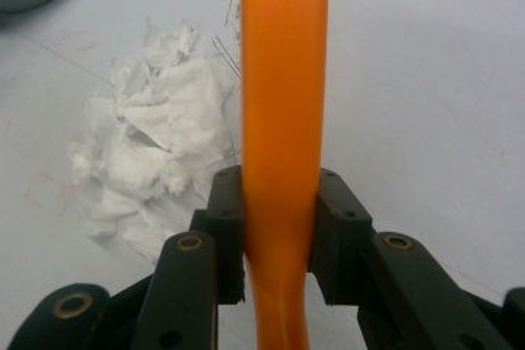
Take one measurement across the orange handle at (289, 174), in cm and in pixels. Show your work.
Actual span ≈ 2.1 cm
Edge pixels: (244, 174), (318, 174)
Apparent span = 318 - 244 = 74 px
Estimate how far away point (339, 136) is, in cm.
19.8
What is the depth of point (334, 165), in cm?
19.3
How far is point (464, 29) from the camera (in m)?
0.199
